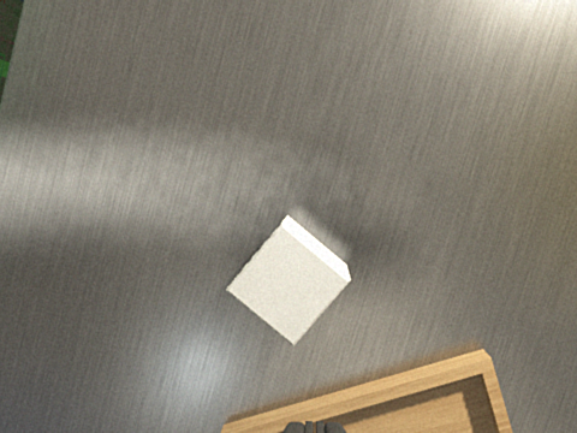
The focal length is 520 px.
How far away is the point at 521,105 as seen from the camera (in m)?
0.247

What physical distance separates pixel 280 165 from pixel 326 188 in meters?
0.025

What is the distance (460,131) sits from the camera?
0.250m

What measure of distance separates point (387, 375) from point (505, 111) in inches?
5.70

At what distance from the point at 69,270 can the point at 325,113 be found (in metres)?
0.152

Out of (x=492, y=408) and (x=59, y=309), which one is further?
(x=59, y=309)

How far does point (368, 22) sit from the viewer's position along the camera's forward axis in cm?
24.8

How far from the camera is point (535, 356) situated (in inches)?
10.15

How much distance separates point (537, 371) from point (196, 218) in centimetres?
19.0

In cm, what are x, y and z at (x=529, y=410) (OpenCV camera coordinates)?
(12.4, 10.0, 26.0)

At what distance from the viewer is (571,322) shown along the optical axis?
25.5cm

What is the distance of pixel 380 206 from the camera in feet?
0.839

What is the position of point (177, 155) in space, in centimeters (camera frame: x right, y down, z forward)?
(-5.5, -3.0, 26.0)

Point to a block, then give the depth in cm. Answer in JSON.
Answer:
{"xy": [290, 280], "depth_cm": 22.3}

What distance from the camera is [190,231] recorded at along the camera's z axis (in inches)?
10.34

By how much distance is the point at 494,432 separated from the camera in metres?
0.259
